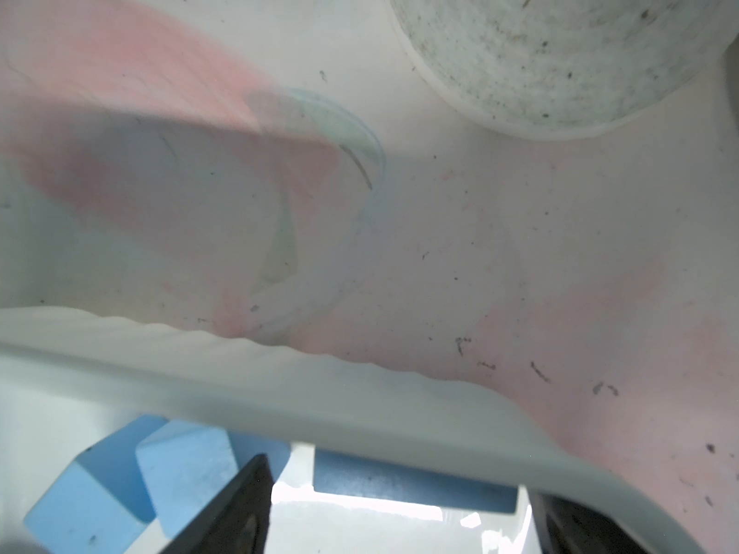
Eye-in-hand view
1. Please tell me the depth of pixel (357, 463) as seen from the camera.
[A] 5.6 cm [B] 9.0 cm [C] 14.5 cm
[B]
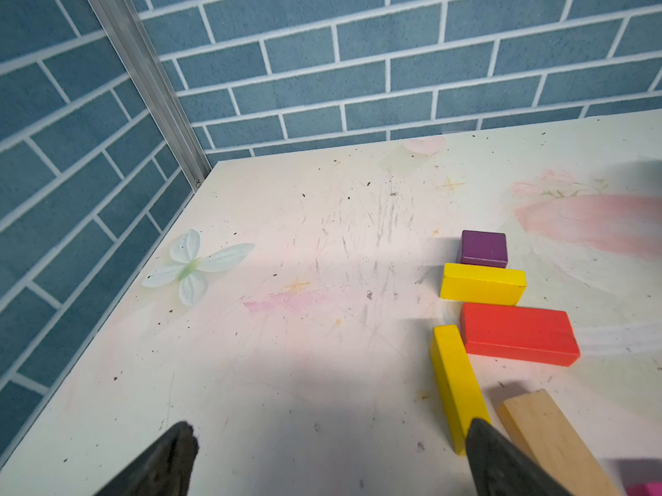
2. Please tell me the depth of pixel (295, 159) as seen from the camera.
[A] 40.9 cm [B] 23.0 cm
[A]
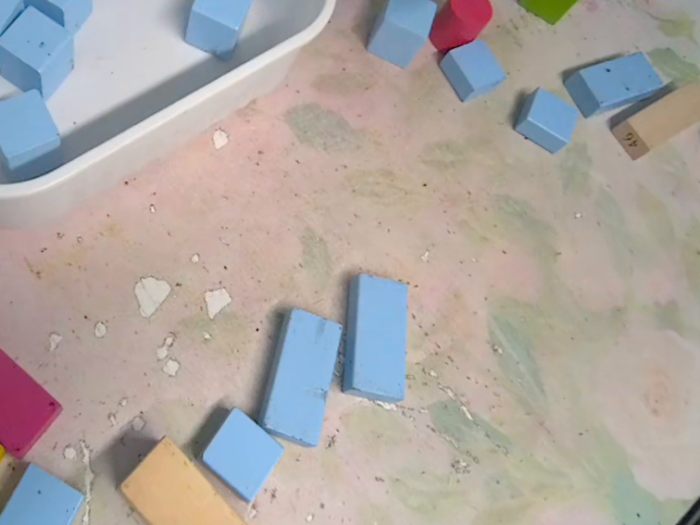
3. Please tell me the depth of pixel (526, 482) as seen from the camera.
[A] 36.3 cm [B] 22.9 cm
[A]
